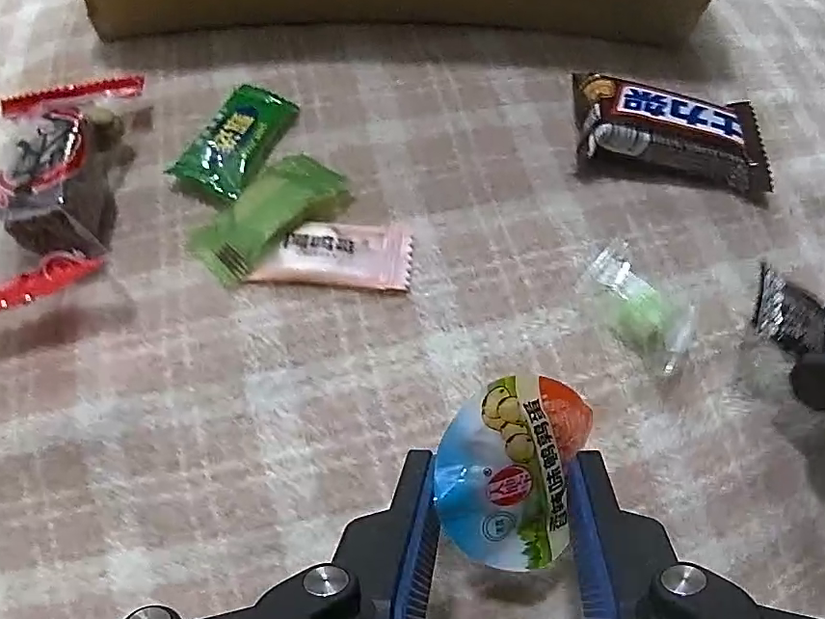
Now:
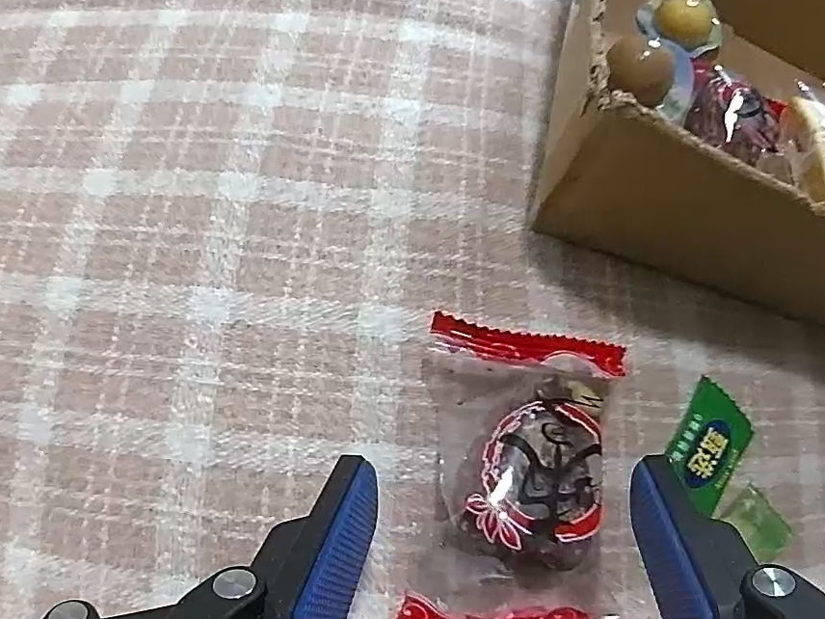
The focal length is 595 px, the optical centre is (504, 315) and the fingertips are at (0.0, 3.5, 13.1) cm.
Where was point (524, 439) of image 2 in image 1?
[25, 141]
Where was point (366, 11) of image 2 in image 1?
out of view
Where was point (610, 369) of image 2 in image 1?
[127, 95]
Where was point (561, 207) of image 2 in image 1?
[99, 9]
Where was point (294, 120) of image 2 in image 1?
out of view
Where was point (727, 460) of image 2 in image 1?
[253, 132]
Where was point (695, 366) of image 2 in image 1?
[236, 81]
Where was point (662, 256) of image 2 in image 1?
[193, 13]
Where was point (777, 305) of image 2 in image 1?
[331, 16]
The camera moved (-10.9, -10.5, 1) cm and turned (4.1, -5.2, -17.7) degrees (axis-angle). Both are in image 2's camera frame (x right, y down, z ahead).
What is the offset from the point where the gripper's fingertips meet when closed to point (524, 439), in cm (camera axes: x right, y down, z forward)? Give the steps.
Same point in image 1: (25, 141)
Lens distortion: too large to triangulate
Depth ~ 13.0 cm
Right of the camera = (x - centre x) * depth / focal length = (524 - 504) * 13.0 / 595 = 0.4 cm
Down from the camera = (y - centre y) * depth / focal length = (439 - 315) * 13.0 / 595 = 2.7 cm
From the fingertips = (right, down, depth) - fingertips = (0.4, 2.7, 13.0) - (0.0, 3.5, 13.1) = (0.4, -0.8, -0.1) cm
Between the fingers? yes
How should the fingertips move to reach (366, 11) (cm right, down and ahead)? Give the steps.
Same point in image 1: out of view, so can't triangulate
Depth ~ 19.9 cm
Right of the camera ~ -5.2 cm
Down from the camera ~ -11.5 cm
From the fingertips = (right, down, depth) - fingertips = (-5.2, -11.5, 19.9) - (0.0, 3.5, 13.1) = (-5.2, -15.0, 6.8) cm
Between the fingers? no
